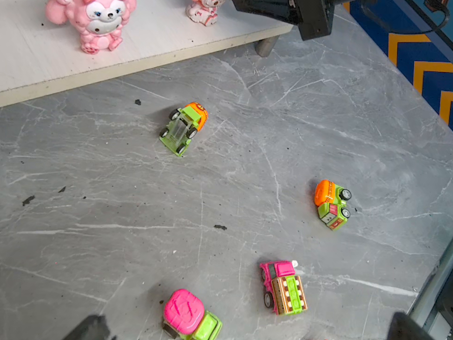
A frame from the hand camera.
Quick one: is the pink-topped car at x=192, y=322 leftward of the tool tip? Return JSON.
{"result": true}
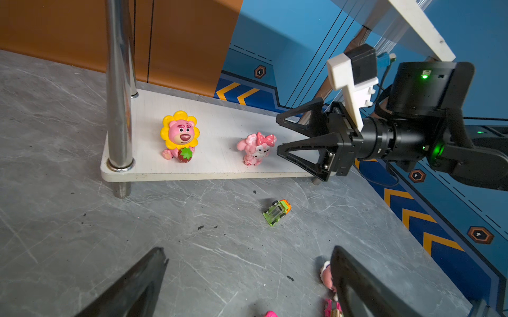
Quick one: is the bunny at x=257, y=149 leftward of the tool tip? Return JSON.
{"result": false}
